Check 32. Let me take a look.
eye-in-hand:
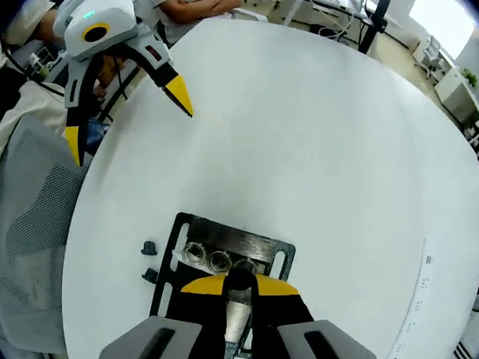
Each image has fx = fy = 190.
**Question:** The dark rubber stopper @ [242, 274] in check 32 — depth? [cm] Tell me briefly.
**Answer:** 11.7 cm or so.

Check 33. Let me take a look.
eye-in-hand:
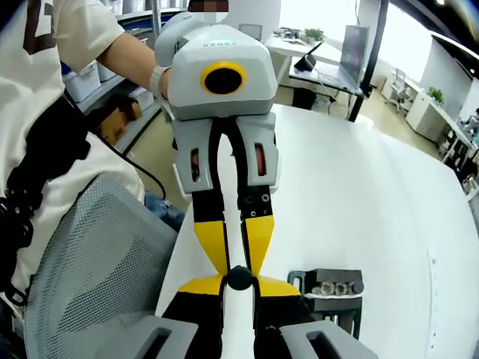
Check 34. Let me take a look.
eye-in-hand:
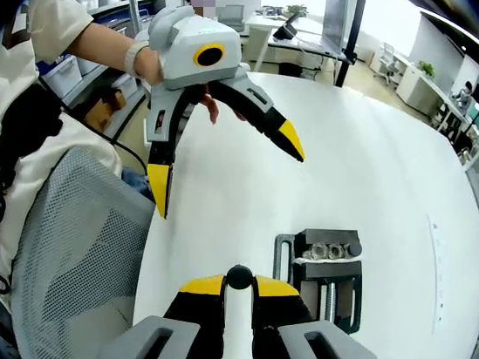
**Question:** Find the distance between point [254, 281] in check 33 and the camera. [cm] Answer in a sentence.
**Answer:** It's 10.6 cm away.

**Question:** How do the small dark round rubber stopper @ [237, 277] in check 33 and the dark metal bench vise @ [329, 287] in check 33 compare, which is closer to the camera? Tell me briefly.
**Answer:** Looks like the small dark round rubber stopper.

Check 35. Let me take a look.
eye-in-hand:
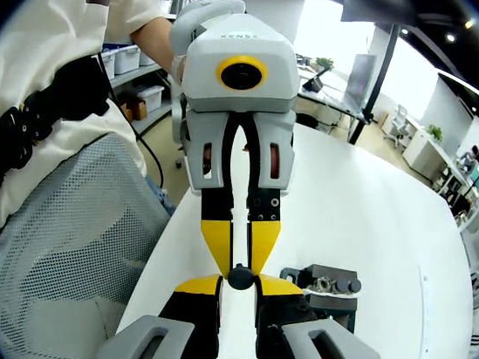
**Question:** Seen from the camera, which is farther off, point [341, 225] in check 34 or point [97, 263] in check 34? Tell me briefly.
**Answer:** Looks like point [341, 225] in check 34.

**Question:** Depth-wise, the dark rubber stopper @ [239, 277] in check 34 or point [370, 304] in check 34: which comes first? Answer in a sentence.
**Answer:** It looks like the dark rubber stopper @ [239, 277] in check 34 is nearer.

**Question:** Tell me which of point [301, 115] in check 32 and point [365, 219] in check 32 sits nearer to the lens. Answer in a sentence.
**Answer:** Point [365, 219] in check 32 is nearer the lens.

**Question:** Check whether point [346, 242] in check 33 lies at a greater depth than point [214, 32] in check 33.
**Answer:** yes

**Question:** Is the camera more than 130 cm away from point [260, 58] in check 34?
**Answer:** yes

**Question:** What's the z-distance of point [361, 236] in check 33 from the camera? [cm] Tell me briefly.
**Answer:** Depth: 28.6 cm.

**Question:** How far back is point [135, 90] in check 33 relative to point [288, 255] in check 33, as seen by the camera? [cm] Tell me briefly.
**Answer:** Roughly 121.3 cm farther from the camera.

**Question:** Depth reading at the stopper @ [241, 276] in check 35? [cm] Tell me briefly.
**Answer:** Close to 11.5 cm.

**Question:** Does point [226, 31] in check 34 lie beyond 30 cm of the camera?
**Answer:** no

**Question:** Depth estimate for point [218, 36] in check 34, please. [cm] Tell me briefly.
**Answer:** About 11.4 cm from the camera.

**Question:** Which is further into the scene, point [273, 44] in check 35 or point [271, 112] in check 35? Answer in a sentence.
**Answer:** The more distant is point [271, 112] in check 35.

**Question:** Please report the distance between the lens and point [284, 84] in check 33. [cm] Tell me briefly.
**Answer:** Roughly 245.2 cm from the viewpoint.

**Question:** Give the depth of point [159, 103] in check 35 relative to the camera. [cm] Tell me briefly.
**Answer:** Roughly 176.1 cm from the viewpoint.

